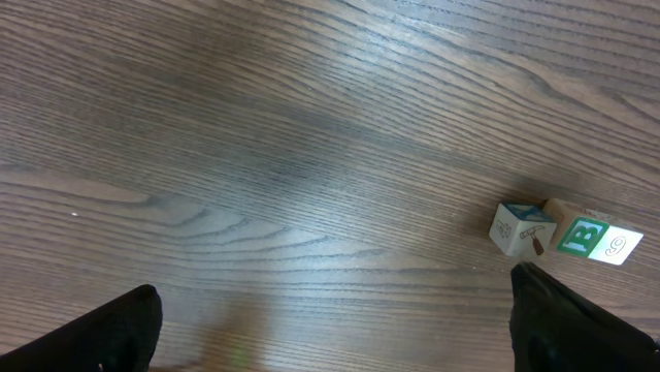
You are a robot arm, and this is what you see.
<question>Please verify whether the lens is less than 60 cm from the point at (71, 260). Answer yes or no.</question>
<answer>Yes.</answer>
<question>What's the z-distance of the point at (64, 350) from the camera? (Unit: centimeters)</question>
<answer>~6 cm.</answer>
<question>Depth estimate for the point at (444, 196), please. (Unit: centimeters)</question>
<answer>~26 cm.</answer>
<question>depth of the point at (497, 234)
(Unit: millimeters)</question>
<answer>~261 mm.</answer>
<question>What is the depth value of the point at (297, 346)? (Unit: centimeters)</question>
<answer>~31 cm.</answer>
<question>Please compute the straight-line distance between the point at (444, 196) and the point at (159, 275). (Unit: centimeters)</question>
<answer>~24 cm.</answer>
